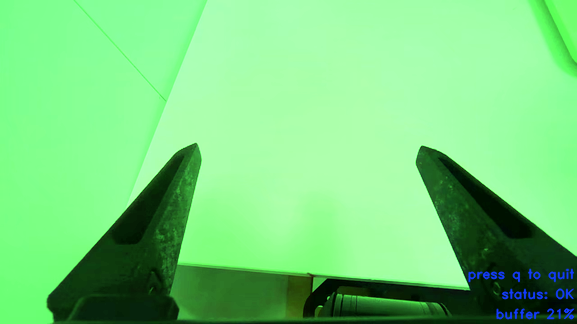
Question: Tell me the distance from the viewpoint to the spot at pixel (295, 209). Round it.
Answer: 25 centimetres

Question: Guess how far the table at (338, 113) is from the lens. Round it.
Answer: 29 centimetres

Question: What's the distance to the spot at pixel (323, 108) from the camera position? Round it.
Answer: 30 centimetres

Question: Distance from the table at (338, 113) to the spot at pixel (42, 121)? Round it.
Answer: 25 centimetres

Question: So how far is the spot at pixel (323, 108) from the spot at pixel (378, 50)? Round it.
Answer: 10 centimetres

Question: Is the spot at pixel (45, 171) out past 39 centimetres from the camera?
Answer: no

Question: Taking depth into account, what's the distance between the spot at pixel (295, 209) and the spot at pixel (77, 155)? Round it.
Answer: 20 centimetres

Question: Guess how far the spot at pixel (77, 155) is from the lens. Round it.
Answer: 25 centimetres

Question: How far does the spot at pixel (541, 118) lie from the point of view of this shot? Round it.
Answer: 24 centimetres

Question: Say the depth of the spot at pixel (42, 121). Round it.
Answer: 23 centimetres

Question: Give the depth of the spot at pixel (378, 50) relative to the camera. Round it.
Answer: 32 centimetres

